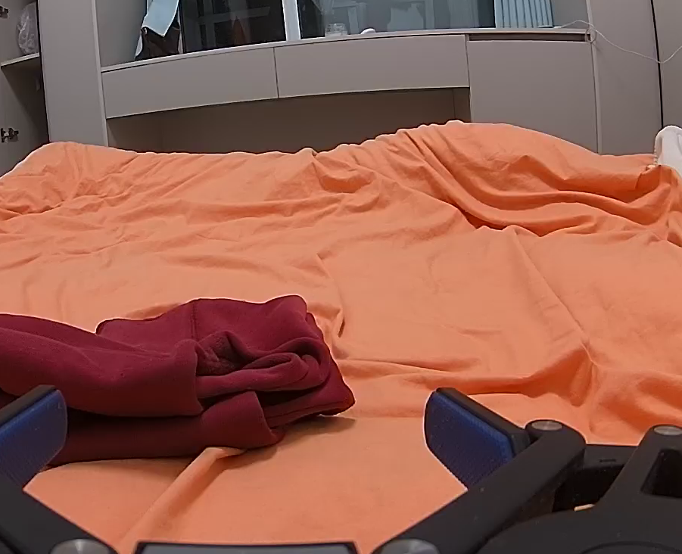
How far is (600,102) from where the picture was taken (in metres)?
1.788

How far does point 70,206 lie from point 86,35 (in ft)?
3.568

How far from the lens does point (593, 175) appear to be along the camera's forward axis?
87.0 centimetres

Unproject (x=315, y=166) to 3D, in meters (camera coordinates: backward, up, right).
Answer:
(-1.074, 0.213, -0.048)

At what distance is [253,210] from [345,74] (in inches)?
40.73

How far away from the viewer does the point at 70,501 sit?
23.0 centimetres

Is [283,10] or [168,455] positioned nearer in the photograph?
[168,455]

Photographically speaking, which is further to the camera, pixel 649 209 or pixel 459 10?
pixel 459 10

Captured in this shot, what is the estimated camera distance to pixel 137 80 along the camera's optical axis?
1.937 meters

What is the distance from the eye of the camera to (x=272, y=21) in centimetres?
254.0

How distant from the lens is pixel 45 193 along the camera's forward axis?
4.018ft

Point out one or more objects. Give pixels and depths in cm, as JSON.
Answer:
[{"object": "bed cover", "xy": [542, 306], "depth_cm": 52.9}, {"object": "dark red garment", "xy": [135, 375], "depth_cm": 25.3}]

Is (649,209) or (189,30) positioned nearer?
(649,209)

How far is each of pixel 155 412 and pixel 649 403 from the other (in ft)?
0.993

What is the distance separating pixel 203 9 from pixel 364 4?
811 millimetres

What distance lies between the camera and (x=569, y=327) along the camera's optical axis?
1.526 ft

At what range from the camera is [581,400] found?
381 mm

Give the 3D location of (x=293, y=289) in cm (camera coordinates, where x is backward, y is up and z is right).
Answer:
(-63.6, -1.4, -5.4)
